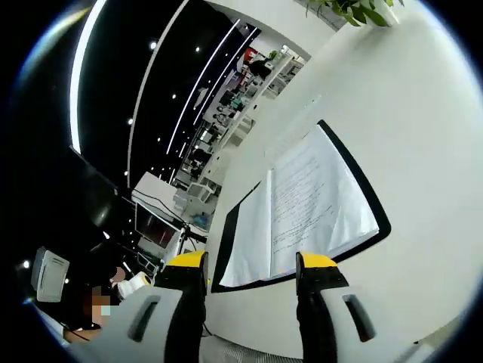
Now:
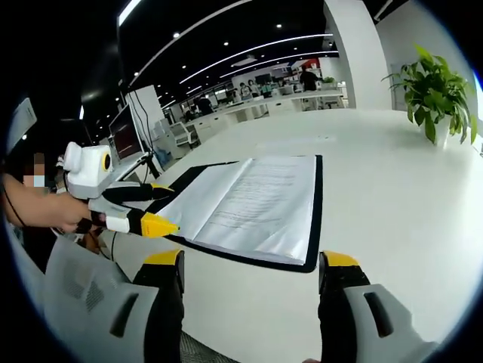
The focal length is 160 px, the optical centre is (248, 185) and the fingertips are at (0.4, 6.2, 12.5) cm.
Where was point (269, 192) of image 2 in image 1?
[305, 188]
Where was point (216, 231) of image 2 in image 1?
[284, 256]
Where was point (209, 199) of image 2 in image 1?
[260, 231]
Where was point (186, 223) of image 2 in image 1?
[255, 265]
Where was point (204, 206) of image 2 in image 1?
[260, 240]
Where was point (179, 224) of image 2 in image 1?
[249, 270]
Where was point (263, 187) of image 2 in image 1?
[297, 188]
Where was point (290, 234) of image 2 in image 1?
[349, 213]
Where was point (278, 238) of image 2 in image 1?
[342, 224]
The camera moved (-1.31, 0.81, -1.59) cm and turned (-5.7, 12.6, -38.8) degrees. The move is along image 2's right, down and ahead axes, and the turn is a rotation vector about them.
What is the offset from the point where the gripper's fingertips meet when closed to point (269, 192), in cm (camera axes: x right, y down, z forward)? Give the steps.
Same point in image 1: (305, 188)
Lens distortion: small
Corrected for the turn = (305, 188) rotated by (5.7, -12.6, 38.8) degrees = (261, 196)
Disparity in x = 261 − 269 = -8 px, too small to triangulate
Estimated depth ≈ 31.2 cm
Right of the camera = (x − centre x) × depth ÷ focal length = (269 − 248) × 31.2 ÷ 160 = 4.1 cm
Down from the camera = (y − centre y) × depth ÷ focal length = (192 − 185) × 31.2 ÷ 160 = 1.4 cm
From the fingertips = (right, down, depth) − fingertips = (4.1, 1.4, 31.2) − (0.4, 6.2, 12.5) = (3.7, -4.8, 18.7) cm
Between the fingers? no
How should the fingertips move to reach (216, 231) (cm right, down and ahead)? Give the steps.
Same point in image 1: (284, 256)
Lens distortion: small
Corrected for the turn = (284, 256) rotated by (5.7, -12.6, 38.8) degrees = (205, 234)
Disparity in x = 205 − 216 = -11 px
Pixels from centre = 205 − 248 = -43 px
Depth = (focal length × move right − pixels from centre × move ahead) ÷ disparity = (160 × (-1.31) − (-43) × (-1.59)) ÷ (-11) = (-209.6 − 68.37) ÷ (-11) = -277.97 ÷ (-11) = 25.3 cm
Right of the camera ≈ -5.3 cm
Down from the camera ≈ 7.6 cm
From the fingertips = (right, down, depth) − fingertips = (-5.3, 7.6, 25.3) − (0.4, 6.2, 12.5) = (-5.7, 1.4, 12.8) cm
Between the fingers? no
